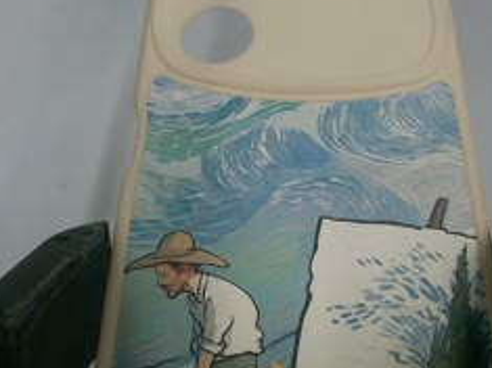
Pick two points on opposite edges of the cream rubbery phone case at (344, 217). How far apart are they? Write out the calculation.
Actual size ≈ 7.4 cm
Opposite edges: (118, 217), (484, 217)
Apparent size = 484 - 118 = 366 px
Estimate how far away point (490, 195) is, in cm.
22.0
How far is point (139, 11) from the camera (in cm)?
25.7
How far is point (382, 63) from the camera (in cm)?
10.6
